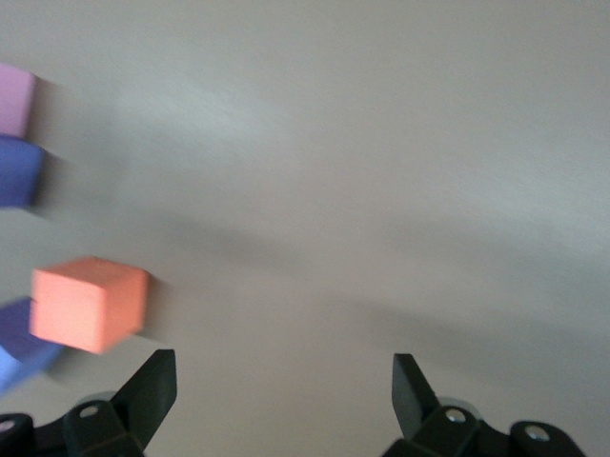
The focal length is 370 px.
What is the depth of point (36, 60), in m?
0.339
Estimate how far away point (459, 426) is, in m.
0.100
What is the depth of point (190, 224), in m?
0.341
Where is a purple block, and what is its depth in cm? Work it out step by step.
Pixel: (19, 171)
Edge pixels: (22, 140), (22, 208)
Apparent size = 208 - 140 = 68 px
Physical size ≈ 6.7 cm
Distance = focal length * physical size / apparent size = 370 * 6.7 / 68 = 36.5 cm
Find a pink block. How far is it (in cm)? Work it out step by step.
Pixel: (15, 100)
Edge pixels: (18, 69), (18, 136)
Apparent size = 136 - 69 = 67 px
Physical size ≈ 6.1 cm
Distance = focal length * physical size / apparent size = 370 * 6.1 / 67 = 33.7 cm
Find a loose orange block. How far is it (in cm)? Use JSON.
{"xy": [90, 306], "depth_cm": 30.1}
